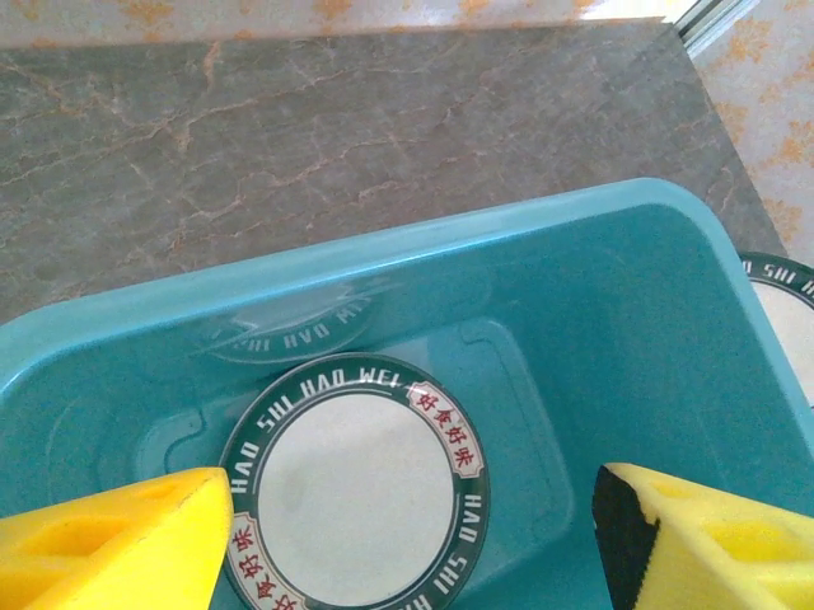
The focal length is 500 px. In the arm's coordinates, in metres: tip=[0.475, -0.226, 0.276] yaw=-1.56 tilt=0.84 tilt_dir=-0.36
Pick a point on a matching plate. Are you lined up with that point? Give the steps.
Matching plate: at (356, 496)
Going straight down, the gripper lands at: (265, 478)
Error right in the image ≈ 0.059 m
Error up in the image ≈ -0.012 m
Image right, in the arm's axes = (cos(yaw), sin(yaw)) = (cos(-1.56), sin(-1.56)) = (0.011, -1.000)
Image up, in the arm's axes = (-sin(yaw), cos(yaw)) = (1.000, 0.011)
Move = error right × image right + error up × image up = 0.059 × (0.011, -1.000) + (-0.012) × (1.000, 0.011) = (-0.011, -0.059) m
Goal = tip + move = (0.475, -0.226) + (-0.011, -0.059) = (0.464, -0.285) m
Distance to move = √((-0.011)² + (-0.059)²) = 0.060 m
Lined up (within 0.02 m)? 0.060 ≥ 0.02, so no
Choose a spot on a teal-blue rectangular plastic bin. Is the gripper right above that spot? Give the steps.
Teal-blue rectangular plastic bin: at (318, 267)
Going straight down, the gripper lands at: (265, 478)
Error right in the image ≈ -0.005 m (measured in the arm's xy plane; from this camera angle, the point appears right of the landing spot)
Error up in the image ≈ 0.073 m
Image right, in the arm's axes = (cos(yaw), sin(yaw)) = (cos(-1.56), sin(-1.56)) = (0.011, -1.000)
Image up, in the arm's axes = (-sin(yaw), cos(yaw)) = (1.000, 0.011)
Move = error right × image right + error up × image up = -0.005 × (0.011, -1.000) + 0.073 × (1.000, 0.011) = (0.073, 0.006) m
Goal = tip + move = (0.475, -0.226) + (0.073, 0.006) = (0.548, -0.220) m
Distance to move = √(0.073² + 0.006²) = 0.073 m
Lined up (within 0.02 m)? 0.073 ≥ 0.02, so no
